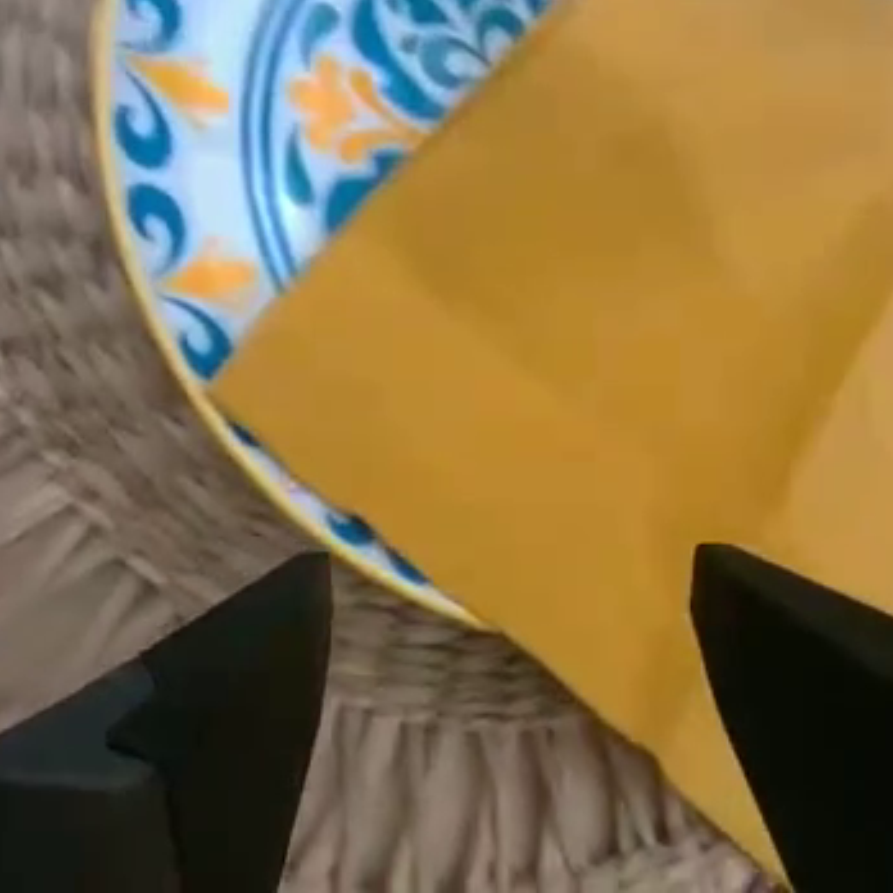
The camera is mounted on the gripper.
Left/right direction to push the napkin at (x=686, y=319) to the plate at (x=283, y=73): left.
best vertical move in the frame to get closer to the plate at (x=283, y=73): up
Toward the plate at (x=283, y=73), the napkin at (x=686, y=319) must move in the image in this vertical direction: up.
